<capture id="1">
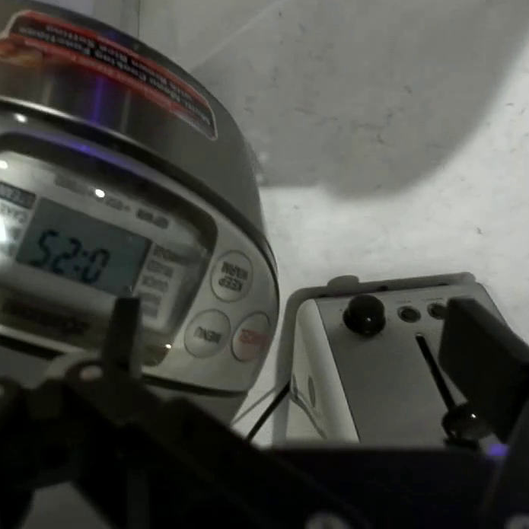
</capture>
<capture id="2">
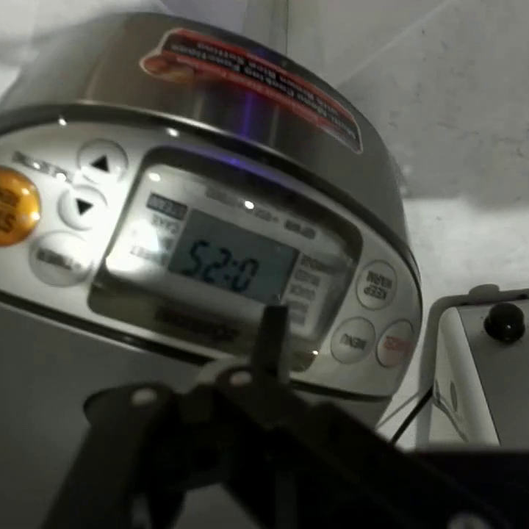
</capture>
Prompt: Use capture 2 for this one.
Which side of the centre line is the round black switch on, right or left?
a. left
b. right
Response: b.

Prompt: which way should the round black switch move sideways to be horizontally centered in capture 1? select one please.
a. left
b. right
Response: a.

